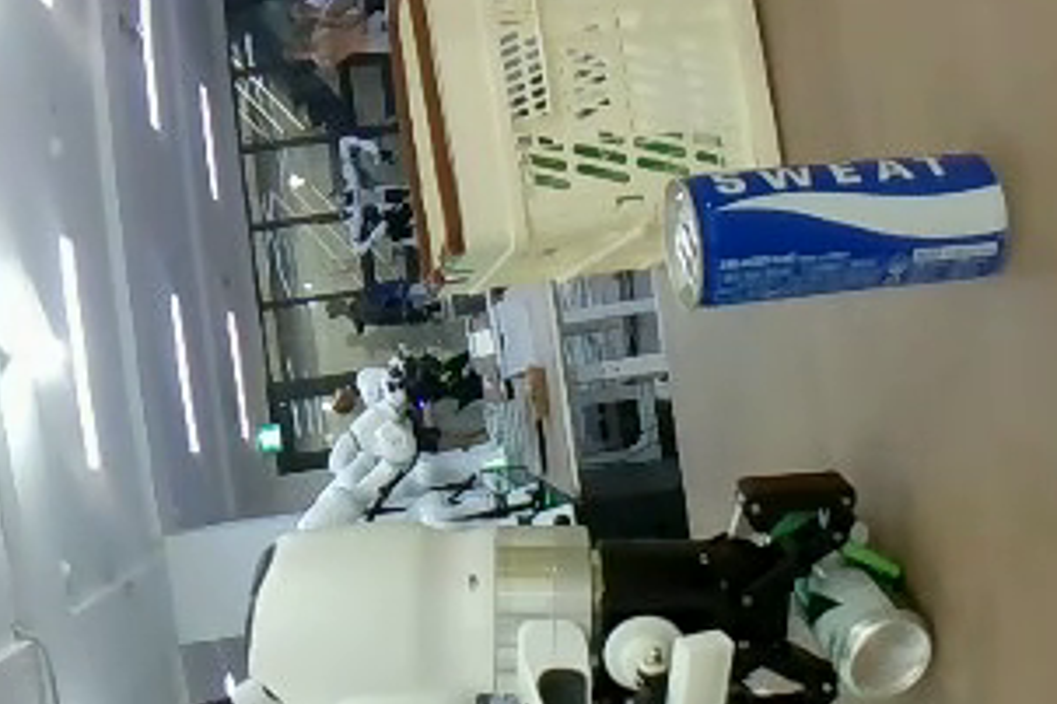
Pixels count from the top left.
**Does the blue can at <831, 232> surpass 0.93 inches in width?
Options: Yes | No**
Yes

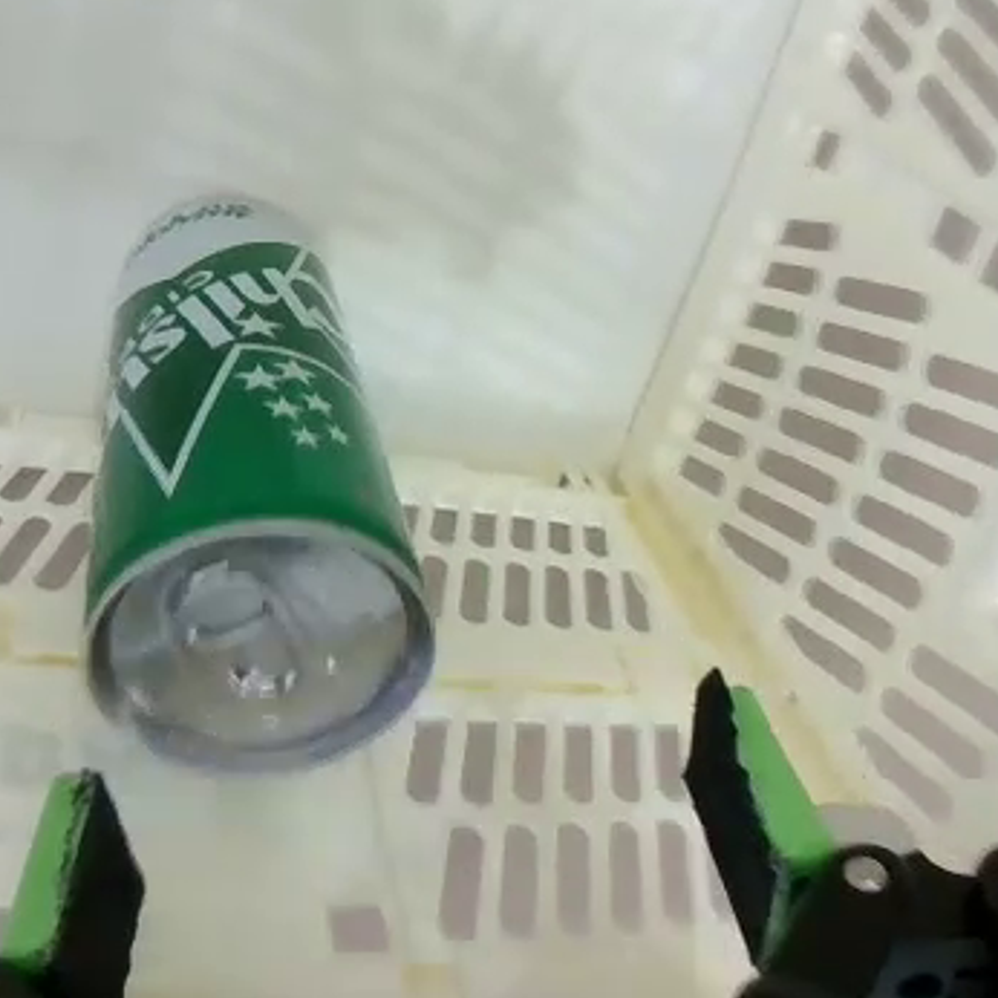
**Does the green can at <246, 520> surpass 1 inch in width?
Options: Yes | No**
Yes

